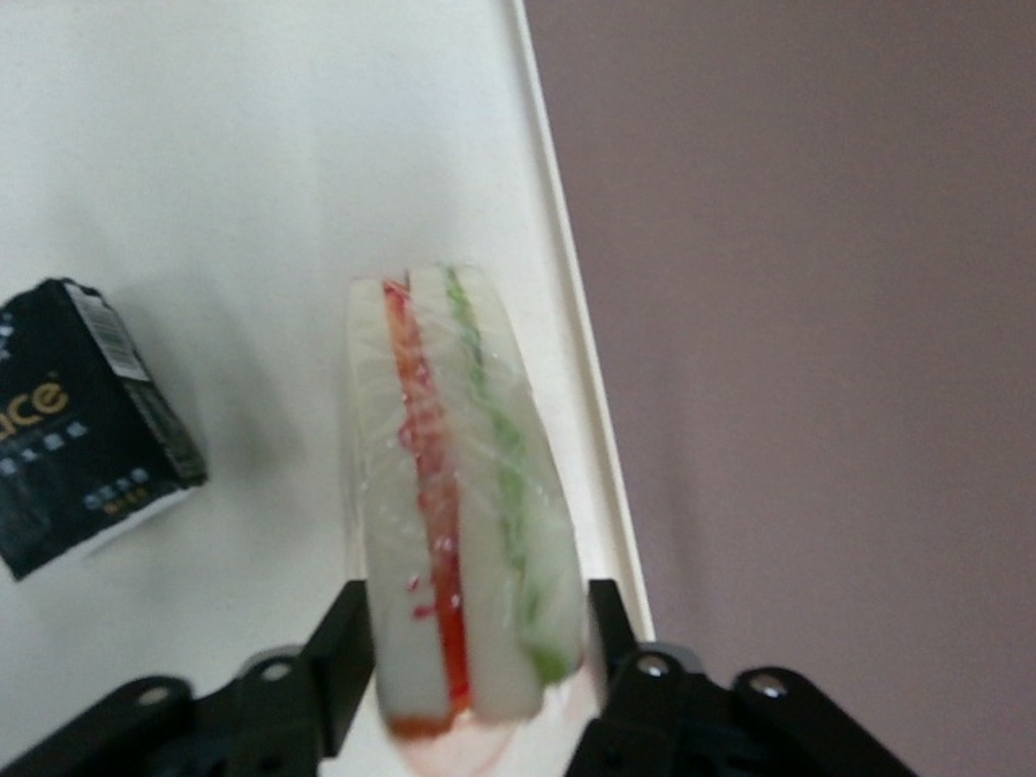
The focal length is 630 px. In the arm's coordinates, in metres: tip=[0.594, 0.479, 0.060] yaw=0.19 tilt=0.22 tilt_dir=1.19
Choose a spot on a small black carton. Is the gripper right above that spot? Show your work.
Small black carton: at (89, 429)
Spot straight below the gripper: (486, 603)
Error right in the image ≈ -0.109 m
Error up in the image ≈ 0.045 m
Image right, in the arm's axes = (cos(yaw), sin(yaw)) = (cos(0.19), sin(0.19)) = (0.982, 0.189)
Image up, in the arm's axes = (-sin(yaw), cos(yaw)) = (-0.189, 0.982)
Move = error right × image right + error up × image up = -0.109 × (0.982, 0.189) + 0.045 × (-0.189, 0.982) = (-0.116, 0.024) m
Goal = tip + move = (0.594, 0.479) + (-0.116, 0.024) = (0.478, 0.503) m
Length of the move = √((-0.116)² + 0.024²) = 0.118 m
Lined up (within 0.02 m)? 0.118 ≥ 0.02, so no
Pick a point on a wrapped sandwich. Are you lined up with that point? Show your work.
Wrapped sandwich: at (454, 518)
Spot straight below the gripper: (486, 603)
Error right in the image ≈ -0.007 m
Error up in the image ≈ 0.025 m
Image right, in the arm's axes = (cos(yaw), sin(yaw)) = (cos(0.19), sin(0.19)) = (0.982, 0.189)
Image up, in the arm's axes = (-sin(yaw), cos(yaw)) = (-0.189, 0.982)
Move = error right × image right + error up × image up = -0.007 × (0.982, 0.189) + 0.025 × (-0.189, 0.982) = (-0.012, 0.023) m
Goal = tip + move = (0.594, 0.479) + (-0.012, 0.023) = (0.582, 0.502) m
Length of the move = √((-0.012)² + 0.023²) = 0.026 m
Lined up (within 0.02 m)? 0.026 ≥ 0.02, so no
